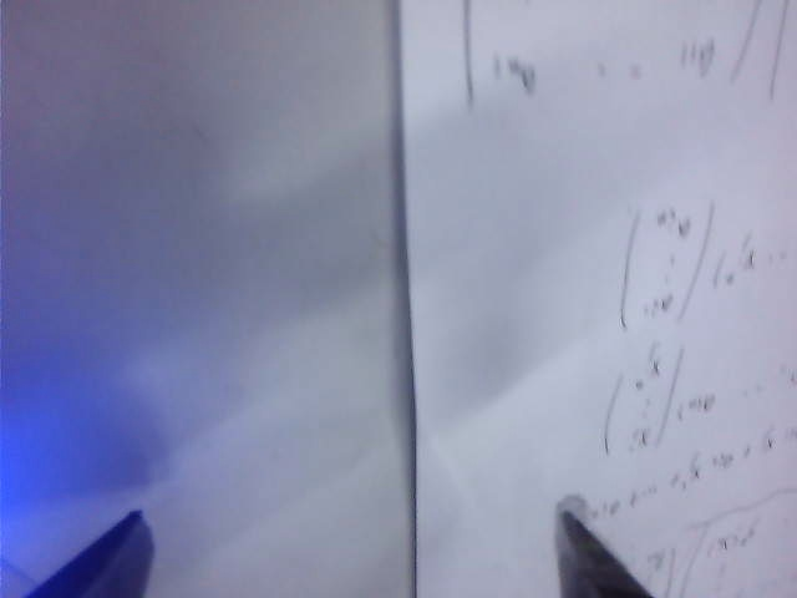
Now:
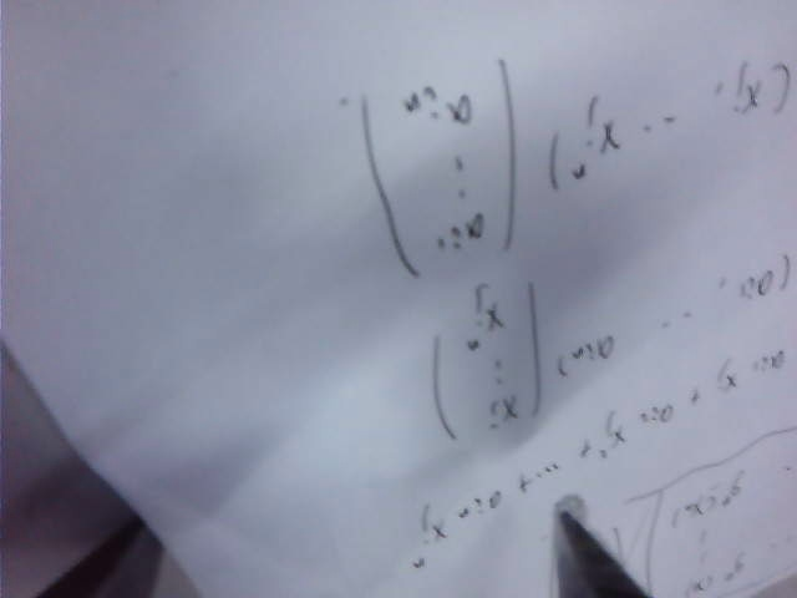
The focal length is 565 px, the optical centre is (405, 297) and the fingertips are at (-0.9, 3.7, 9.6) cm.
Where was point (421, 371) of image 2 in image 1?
[605, 397]
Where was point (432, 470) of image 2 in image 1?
[587, 473]
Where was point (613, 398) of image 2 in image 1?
[701, 442]
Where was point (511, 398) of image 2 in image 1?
[647, 429]
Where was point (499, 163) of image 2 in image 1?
[692, 264]
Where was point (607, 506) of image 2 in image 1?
[674, 529]
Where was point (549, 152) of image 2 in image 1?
[718, 263]
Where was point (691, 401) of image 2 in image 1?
[744, 455]
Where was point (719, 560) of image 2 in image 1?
[727, 591]
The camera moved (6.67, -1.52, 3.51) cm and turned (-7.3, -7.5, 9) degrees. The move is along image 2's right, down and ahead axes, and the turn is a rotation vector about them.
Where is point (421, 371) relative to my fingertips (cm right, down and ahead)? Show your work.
In image 1: (605, 397)
Lens distortion: small
Corrected for the turn = (605, 397) rotated by (7.3, 7.5, -9) degrees = (698, 288)
Parallax in x = 698 - 421 = 277 px
Pixels from centre = 698 - 405 = 293 px
Depth = (focal length · move right - pixels from centre · move ahead) / parallax = (565 · 6.67 - 293 · 3.51) / 277 = (3768.55 - 1028.43) / 277 = 2740.12 / 277 = 9.9 cm
Right of the camera = (x - centre x) · depth / focal length = (421 - 405) · 9.9 / 565 = 0.3 cm
Down from the camera = (y - centre y) · depth / focal length = (371 - 297) · 9.9 / 565 = 1.3 cm
From the fingertips = (right, down, depth) - fingertips = (0.3, 1.3, 9.9) - (-0.9, 3.7, 9.6) = (1.2, -2.4, 0.3) cm
Between the fingers? no
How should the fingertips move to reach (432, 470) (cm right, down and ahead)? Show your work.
In image 1: (587, 473)
Lens distortion: small
Corrected for the turn = (587, 473) rotated by (7.3, 7.5, -9) degrees = (687, 367)
Parallax in x = 687 - 432 = 255 px
Pixels from centre = 687 - 405 = 282 px
Depth = (focal length · move right - pixels from centre · move ahead) / parallax = (565 · 6.67 - 282 · 3.51) / 255 = (3768.55 - 989.82) / 255 = 2778.73 / 255 = 10.9 cm
Right of the camera = (x - centre x) · depth / focal length = (432 - 405) · 10.9 / 565 = 0.5 cm
Down from the camera = (y - centre y) · depth / focal length = (470 - 297) · 10.9 / 565 = 3.3 cm
From the fingertips = (right, down, depth) - fingertips = (0.5, 3.3, 10.9) - (-0.9, 3.7, 9.6) = (1.4, -0.4, 1.3) cm
Between the fingers? maybe
